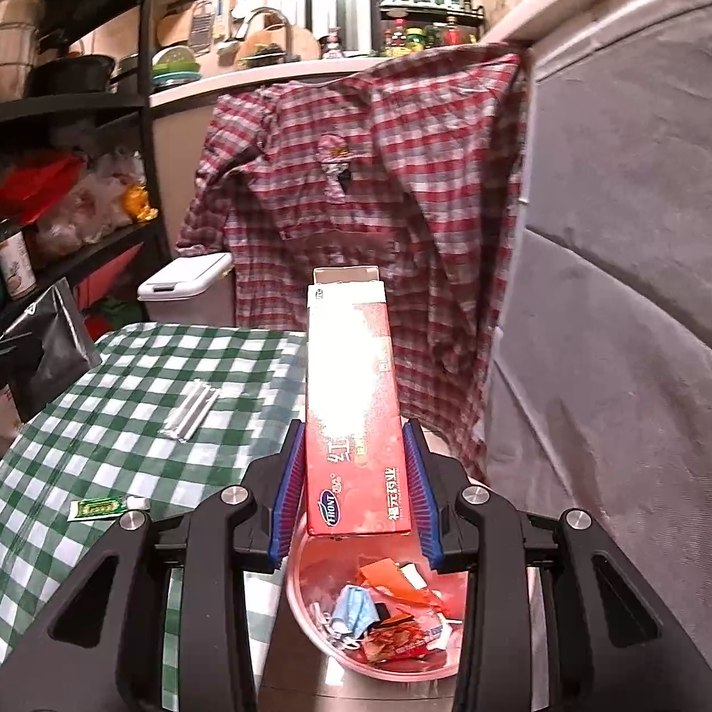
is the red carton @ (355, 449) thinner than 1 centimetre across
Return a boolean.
false

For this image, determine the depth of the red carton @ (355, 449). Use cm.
11.3 centimetres

